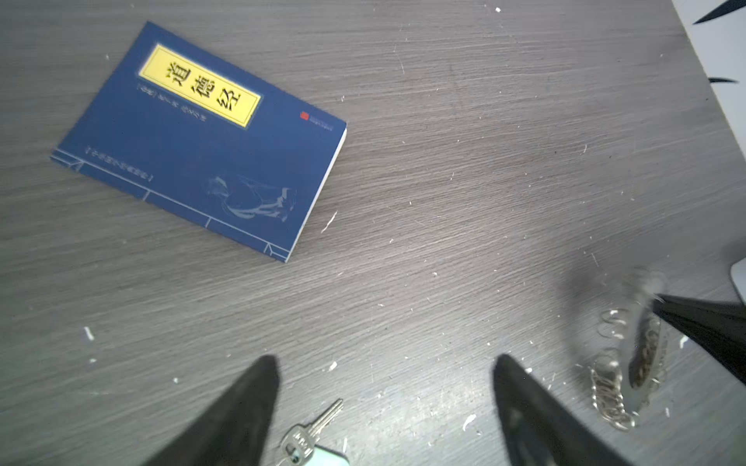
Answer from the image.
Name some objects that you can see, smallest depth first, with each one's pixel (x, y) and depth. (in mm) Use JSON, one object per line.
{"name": "silver key", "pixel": [297, 447], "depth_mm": 203}
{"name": "blue book", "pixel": [176, 127], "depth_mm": 216}

